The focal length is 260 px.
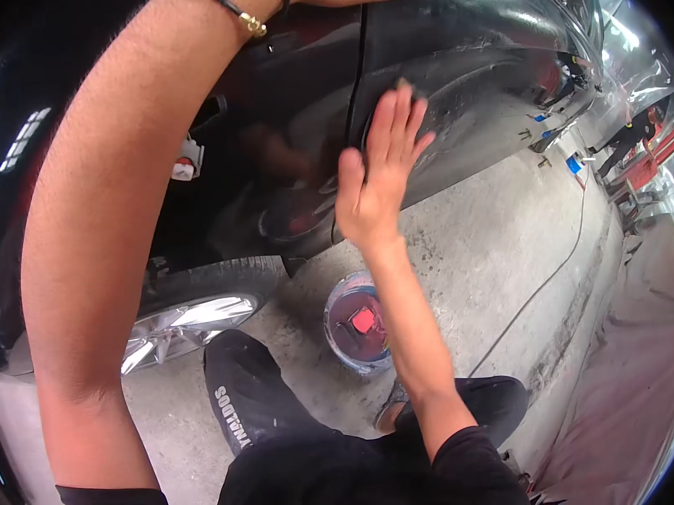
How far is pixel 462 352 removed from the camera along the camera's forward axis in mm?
897

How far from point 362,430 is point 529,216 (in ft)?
4.863

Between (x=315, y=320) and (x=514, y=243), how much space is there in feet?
3.655

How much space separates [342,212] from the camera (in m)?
0.279

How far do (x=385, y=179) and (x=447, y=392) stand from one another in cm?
27.8

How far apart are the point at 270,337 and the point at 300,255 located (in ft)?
1.292

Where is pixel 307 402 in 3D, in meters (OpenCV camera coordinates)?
(-0.091, 0.482, 0.732)

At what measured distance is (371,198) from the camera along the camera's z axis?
0.266 meters

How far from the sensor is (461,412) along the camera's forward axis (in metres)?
0.265

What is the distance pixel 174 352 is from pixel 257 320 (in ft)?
0.970

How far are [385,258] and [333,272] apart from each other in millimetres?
620

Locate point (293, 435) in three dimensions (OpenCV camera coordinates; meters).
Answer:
(-0.083, 0.358, 0.413)

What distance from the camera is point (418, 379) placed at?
1.002ft

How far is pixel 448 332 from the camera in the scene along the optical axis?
0.914 meters

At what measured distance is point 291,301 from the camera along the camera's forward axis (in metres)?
0.856

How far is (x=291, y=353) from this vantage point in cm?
79.4

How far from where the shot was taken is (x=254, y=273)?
1.376 feet

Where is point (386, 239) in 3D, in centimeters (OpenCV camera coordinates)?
(5.9, -1.6, 30.4)
